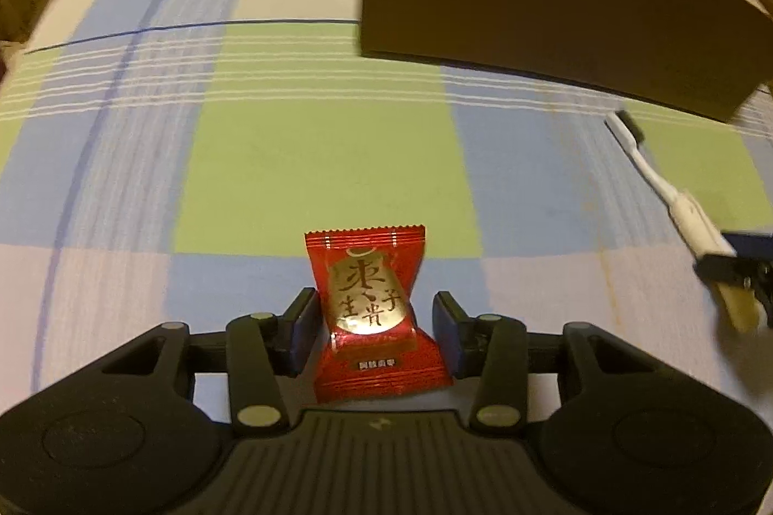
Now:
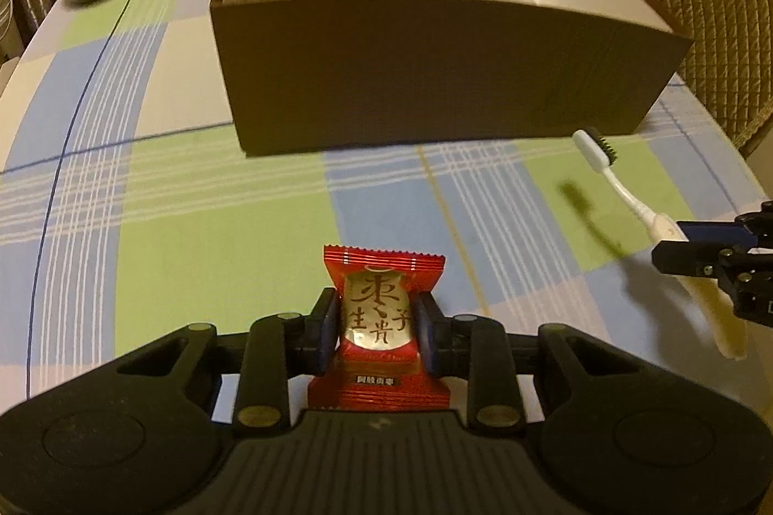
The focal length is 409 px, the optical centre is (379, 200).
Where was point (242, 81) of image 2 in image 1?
out of view
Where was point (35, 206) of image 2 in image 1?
[100, 77]
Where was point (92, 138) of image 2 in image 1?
[180, 17]
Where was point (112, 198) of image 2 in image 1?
[195, 75]
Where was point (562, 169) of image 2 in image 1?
[669, 136]
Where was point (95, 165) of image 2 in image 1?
[178, 42]
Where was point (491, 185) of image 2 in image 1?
[607, 134]
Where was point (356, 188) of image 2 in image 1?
[478, 106]
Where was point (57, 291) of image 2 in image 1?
[111, 167]
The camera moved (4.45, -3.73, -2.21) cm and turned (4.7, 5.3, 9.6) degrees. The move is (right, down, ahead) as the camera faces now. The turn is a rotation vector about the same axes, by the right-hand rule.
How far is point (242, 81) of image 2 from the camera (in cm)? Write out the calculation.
In image 1: out of view, so can't triangulate
Depth ≈ 22.5 cm
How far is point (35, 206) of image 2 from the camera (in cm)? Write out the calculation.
In image 1: (100, 77)
Lens distortion: too large to triangulate
Depth ≈ 23.8 cm
